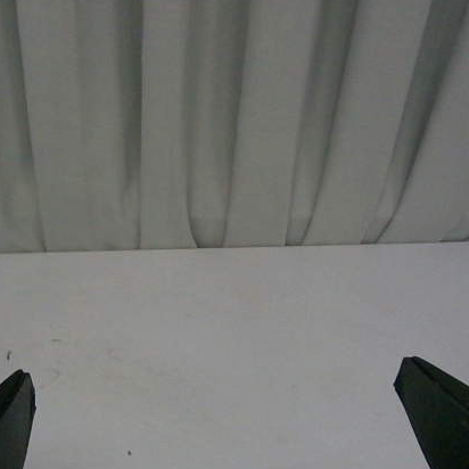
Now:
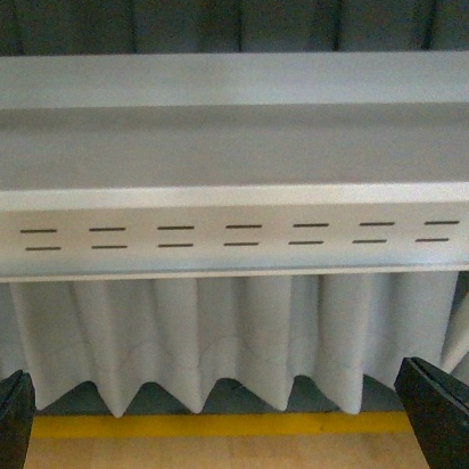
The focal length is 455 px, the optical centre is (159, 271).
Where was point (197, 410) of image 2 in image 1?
hidden
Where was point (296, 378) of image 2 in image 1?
hidden
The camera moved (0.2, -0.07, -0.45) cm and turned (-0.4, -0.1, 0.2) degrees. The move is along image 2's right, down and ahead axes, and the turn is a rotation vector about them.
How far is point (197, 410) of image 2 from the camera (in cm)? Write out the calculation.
Match in image 1: hidden, so can't triangulate
Depth ≈ 74.2 cm
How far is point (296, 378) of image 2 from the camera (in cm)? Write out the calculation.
Match in image 1: hidden, so can't triangulate
Depth ≈ 81.6 cm
